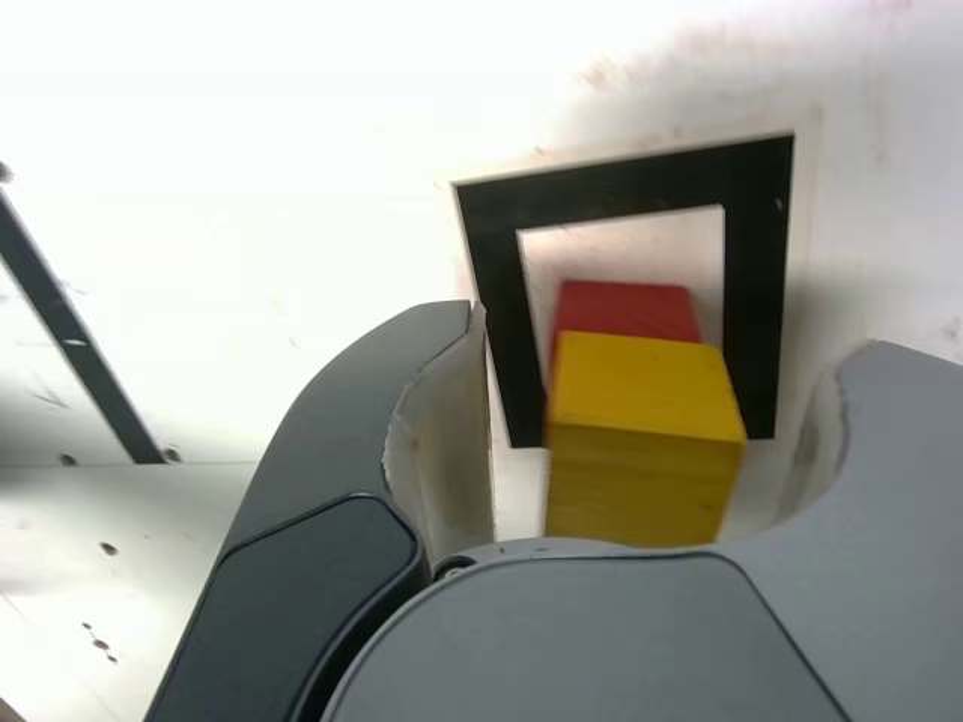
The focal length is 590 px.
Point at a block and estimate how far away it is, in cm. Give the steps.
Position in the image: (620, 309)
Edges: (553, 325), (691, 301)
Size in the image = sqrt((691 - 553)**2 + (325 - 301)**2) = 140 px
Real size ~ 4.4 cm
Distance from the camera = focal length * real size / size in the image = 590 * 4.4 / 140 = 18.5 cm
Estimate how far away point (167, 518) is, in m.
0.304
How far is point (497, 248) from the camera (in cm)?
19.2
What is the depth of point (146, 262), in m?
0.220
